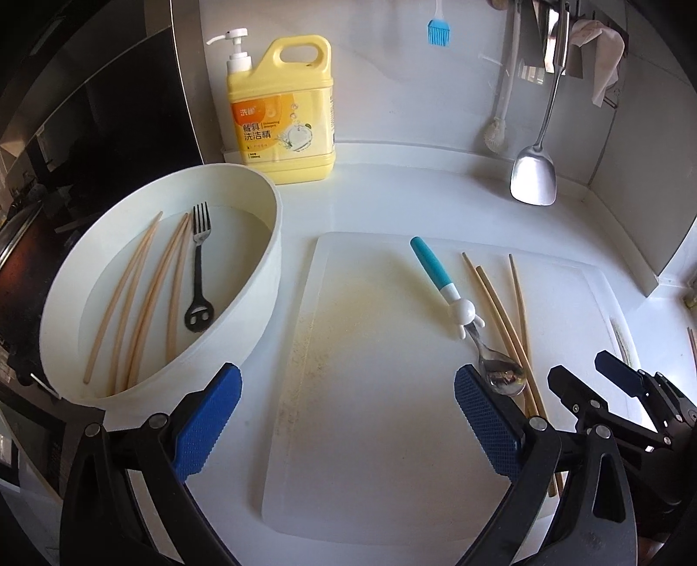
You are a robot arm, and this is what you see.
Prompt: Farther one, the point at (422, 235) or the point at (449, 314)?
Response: point at (422, 235)

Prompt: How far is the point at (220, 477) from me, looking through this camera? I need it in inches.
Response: 5.5

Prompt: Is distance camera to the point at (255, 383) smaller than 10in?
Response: Yes.

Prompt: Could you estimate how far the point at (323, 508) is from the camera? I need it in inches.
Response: 5.0

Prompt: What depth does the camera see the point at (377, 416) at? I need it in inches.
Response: 6.5

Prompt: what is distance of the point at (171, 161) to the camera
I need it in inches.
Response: 12.7

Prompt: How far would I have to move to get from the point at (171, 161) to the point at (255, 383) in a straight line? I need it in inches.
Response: 14.8

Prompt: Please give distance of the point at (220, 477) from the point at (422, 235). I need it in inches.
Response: 11.9

